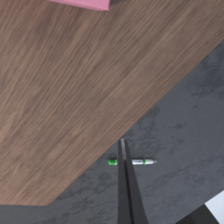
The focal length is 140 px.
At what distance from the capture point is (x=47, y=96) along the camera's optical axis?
146 mm

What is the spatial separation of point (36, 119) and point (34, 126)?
0.012 metres

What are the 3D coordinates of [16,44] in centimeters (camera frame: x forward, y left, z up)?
(11.2, 8.1, 5.8)

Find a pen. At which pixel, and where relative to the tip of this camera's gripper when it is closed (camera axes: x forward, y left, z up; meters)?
(134, 161), offset (0.145, -0.036, -0.070)

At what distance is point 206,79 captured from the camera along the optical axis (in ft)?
0.684

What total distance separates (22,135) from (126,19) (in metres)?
0.175

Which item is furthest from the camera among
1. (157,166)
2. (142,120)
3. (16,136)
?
(157,166)

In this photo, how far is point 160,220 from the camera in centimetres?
71.3

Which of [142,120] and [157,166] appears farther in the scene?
[157,166]

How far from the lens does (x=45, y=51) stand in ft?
0.399

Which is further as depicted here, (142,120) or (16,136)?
(142,120)

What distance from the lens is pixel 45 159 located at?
20.3cm

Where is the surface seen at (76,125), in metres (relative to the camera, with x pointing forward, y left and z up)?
(0.182, 0.049, -0.018)

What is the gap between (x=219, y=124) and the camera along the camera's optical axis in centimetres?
30.0

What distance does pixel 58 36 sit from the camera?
11.8 cm

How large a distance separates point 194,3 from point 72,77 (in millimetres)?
144

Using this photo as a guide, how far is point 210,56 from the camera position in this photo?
0.185 m

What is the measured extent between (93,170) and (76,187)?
59mm
